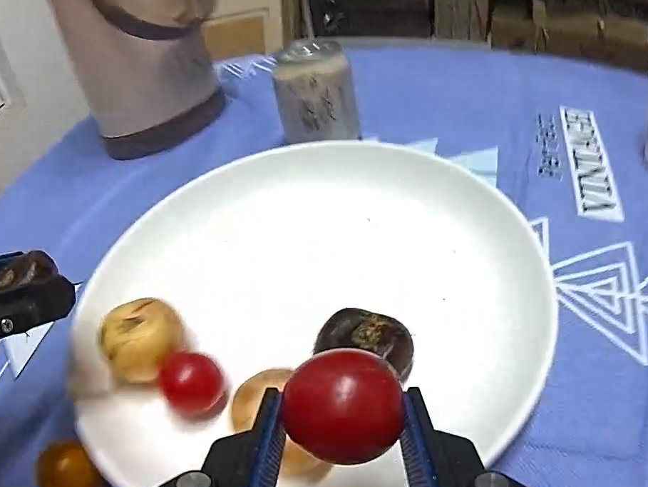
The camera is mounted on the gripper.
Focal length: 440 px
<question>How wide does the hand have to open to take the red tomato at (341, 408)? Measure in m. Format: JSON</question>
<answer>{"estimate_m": 0.030}</answer>
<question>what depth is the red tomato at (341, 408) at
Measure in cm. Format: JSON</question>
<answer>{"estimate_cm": 10.1}</answer>
